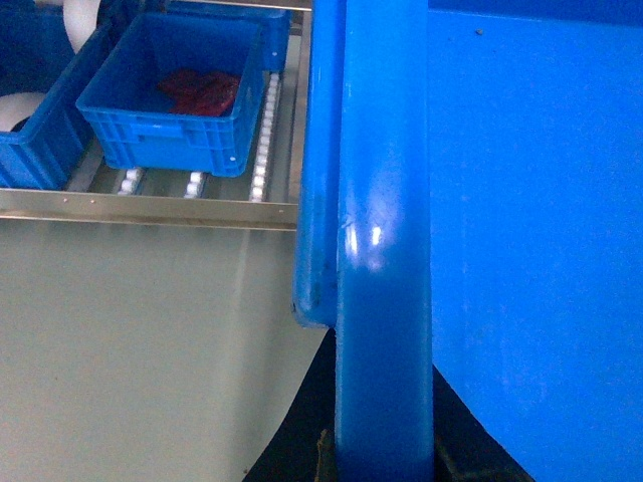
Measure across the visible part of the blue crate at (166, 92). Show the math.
Actual size ≈ 39.8 cm
Endpoints: (88, 87), (260, 100)
Apparent size = √((260 − 88)² + (100 − 87)²) = 172 px
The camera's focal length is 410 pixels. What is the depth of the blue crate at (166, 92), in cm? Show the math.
Depth = focal length × actual size ÷ apparent size = 410 × 39.8 ÷ 172 = 94.9 cm
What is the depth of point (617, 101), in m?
0.261
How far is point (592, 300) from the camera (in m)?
0.231
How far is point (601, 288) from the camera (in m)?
0.233
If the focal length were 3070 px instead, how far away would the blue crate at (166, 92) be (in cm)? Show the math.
Depth = focal length × actual size ÷ apparent size = 3070 × 39.8 ÷ 172 = 710.4 cm
